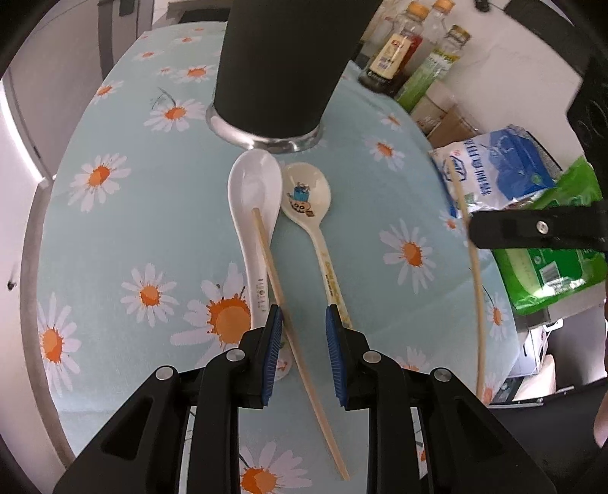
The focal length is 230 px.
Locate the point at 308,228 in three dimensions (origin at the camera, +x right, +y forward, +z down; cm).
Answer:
(0.2, 15.9, -1.7)

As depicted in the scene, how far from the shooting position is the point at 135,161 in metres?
0.144

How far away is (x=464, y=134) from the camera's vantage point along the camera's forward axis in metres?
0.241

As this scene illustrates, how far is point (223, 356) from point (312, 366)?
7.1cm

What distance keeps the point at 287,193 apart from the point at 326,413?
0.151 m

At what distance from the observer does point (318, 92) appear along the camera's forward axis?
0.504 feet

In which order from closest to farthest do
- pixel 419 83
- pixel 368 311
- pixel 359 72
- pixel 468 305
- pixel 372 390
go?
pixel 372 390
pixel 368 311
pixel 468 305
pixel 419 83
pixel 359 72

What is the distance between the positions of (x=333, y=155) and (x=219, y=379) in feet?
0.682

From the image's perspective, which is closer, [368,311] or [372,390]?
[372,390]

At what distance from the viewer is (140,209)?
133 mm

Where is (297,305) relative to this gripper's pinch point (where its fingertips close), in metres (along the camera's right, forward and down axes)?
(-0.005, 0.013, -0.003)

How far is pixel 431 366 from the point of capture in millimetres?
155

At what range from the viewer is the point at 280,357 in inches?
4.95

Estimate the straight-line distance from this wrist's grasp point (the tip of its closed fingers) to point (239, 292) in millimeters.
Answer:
41

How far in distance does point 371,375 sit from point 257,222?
4.31 inches

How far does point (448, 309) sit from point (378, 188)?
13.3 centimetres

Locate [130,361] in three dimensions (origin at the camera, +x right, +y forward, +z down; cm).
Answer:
(-10.0, 9.6, 6.1)

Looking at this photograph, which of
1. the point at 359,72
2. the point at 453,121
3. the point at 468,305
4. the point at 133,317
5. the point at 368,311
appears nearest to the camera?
the point at 133,317

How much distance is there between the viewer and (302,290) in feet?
0.487

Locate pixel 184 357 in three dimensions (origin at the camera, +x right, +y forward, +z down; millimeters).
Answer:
(-67, 110, 58)

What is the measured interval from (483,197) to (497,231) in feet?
0.709

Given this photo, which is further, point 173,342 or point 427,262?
point 427,262

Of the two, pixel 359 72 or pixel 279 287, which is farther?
pixel 359 72

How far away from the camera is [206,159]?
0.544 ft

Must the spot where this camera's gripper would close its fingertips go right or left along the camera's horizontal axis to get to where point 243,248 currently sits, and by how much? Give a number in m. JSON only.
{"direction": "left", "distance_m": 0.037}

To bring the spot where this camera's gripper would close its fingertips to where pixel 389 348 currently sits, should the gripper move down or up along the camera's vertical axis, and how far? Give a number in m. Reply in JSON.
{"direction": "down", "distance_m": 0.032}

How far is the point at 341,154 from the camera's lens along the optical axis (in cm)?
21.7
